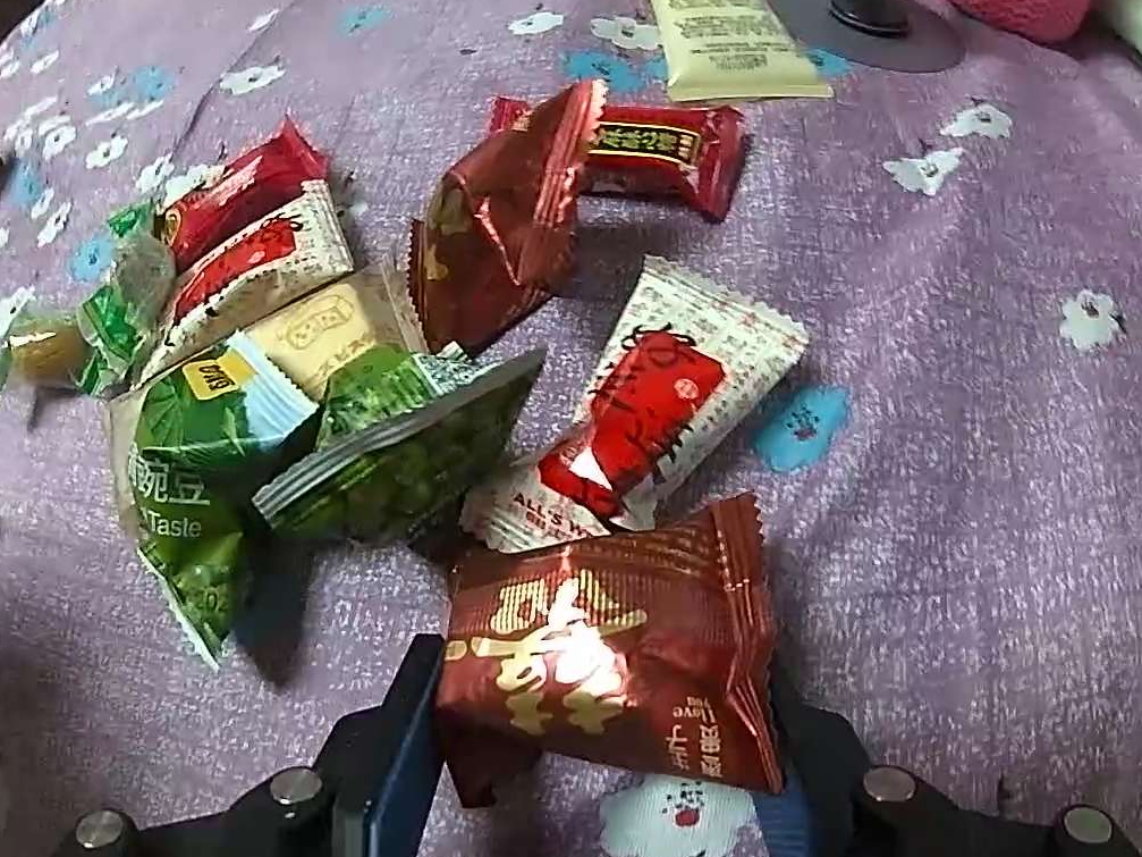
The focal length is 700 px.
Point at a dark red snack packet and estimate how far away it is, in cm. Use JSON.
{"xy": [628, 647], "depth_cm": 9.2}
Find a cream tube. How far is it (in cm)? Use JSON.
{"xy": [728, 48], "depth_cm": 19.1}
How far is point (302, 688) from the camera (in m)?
0.127
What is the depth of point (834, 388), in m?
0.145
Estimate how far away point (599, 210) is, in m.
0.175
